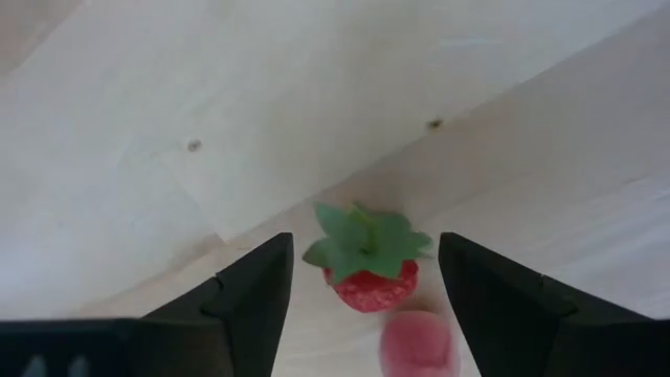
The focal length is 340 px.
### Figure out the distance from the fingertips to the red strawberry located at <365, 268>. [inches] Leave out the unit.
0.5

